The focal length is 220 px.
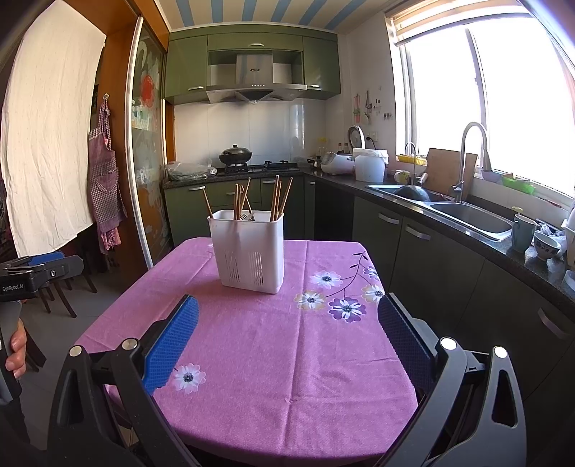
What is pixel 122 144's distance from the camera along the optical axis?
102.2cm

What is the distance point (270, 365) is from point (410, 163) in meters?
1.544

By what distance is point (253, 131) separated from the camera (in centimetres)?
220.9

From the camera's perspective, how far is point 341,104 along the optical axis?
194.5 cm

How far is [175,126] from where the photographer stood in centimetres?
196.7

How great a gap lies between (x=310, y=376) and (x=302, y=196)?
6.123 feet

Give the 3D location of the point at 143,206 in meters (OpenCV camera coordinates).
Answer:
(-0.994, -0.216, 1.309)

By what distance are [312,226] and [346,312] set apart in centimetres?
156.7

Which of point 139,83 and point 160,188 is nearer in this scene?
point 139,83

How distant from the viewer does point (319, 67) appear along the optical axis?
1.737 meters

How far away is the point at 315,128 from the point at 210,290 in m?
2.401

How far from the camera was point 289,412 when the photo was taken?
0.687 ft

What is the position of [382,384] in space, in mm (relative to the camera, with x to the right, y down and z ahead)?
(132, 202, 232)

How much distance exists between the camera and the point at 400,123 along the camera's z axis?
1.381m

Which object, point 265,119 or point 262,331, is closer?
point 262,331

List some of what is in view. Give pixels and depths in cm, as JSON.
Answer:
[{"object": "white slotted utensil holder", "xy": [249, 250], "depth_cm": 41.2}, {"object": "sink", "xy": [471, 216], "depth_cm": 77.7}, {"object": "dark counter", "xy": [467, 237], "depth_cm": 48.8}, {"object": "purple flowered cloth", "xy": [270, 352], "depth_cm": 30.5}]

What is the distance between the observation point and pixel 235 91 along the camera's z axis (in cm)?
168.4

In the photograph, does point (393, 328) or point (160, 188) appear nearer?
point (393, 328)
